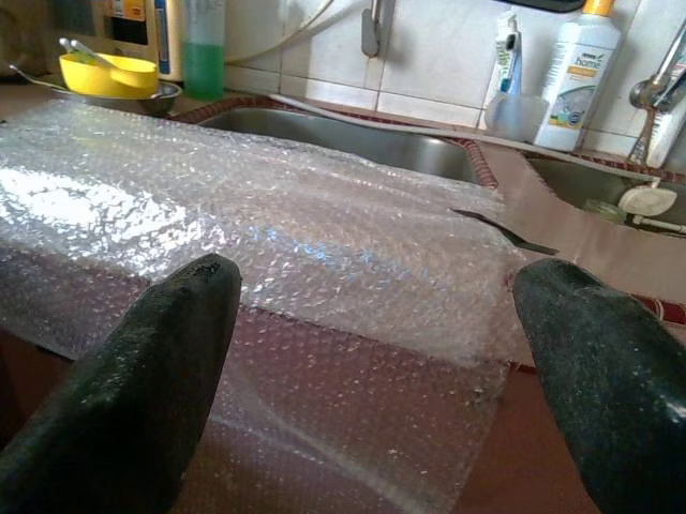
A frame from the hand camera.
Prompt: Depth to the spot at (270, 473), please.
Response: ~496 millimeters.

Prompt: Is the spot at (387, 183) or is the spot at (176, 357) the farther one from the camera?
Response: The spot at (387, 183).

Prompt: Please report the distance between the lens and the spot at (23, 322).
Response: ~432 millimeters.

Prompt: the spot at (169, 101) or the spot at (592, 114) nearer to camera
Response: The spot at (169, 101).

